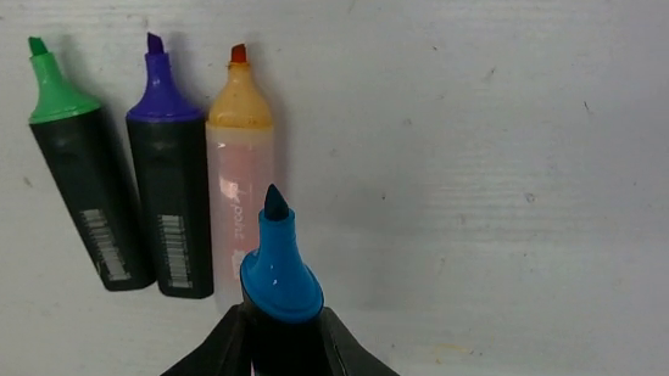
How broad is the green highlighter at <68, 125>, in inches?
About 0.9 in

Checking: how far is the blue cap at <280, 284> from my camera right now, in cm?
About 12.4 cm

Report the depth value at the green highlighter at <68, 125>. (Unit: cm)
About 16.2 cm

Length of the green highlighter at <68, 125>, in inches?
About 3.8 in

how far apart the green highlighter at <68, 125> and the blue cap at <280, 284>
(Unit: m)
About 0.095 m

